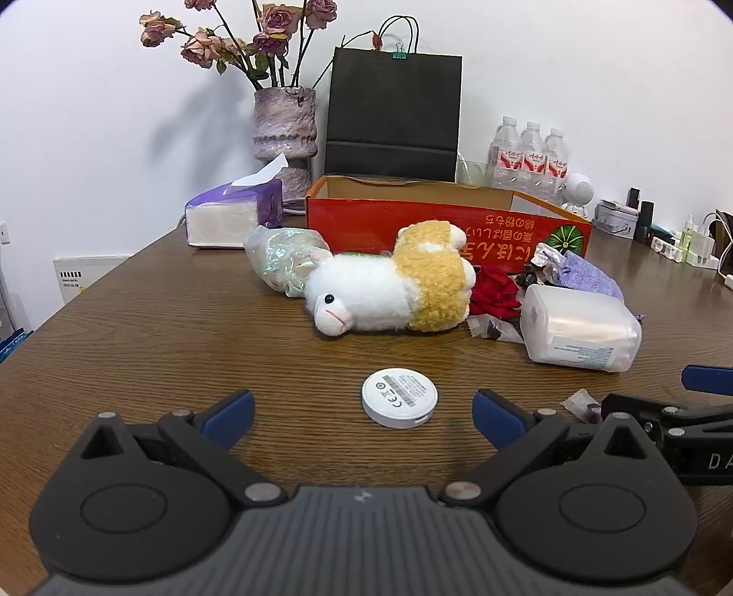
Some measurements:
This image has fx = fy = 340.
How wide must the gripper open to fit around the white round disc?
[1] 4.1 cm
[2] 7.9 cm
[1]
How far off is the black paper bag near 394,114 from whoever took this picture?
[1] 24.6 cm
[2] 58.0 cm
[3] 16.1 cm
[4] 37.8 cm
[2]
What's the as-the-crow-flies distance from the white round disc near 400,397 to the black paper bag near 394,114?
[1] 29.0 cm
[2] 82.4 cm
[3] 58.2 cm
[4] 41.1 cm
[3]
Which one is more distant from the lens: the purple drawstring pouch or the tissue pack?
[1] the tissue pack
[2] the purple drawstring pouch
[1]
the iridescent bag near 284,256 or the frosted plastic box near 580,327 nearer to camera
[1] the frosted plastic box
[2] the iridescent bag
[1]
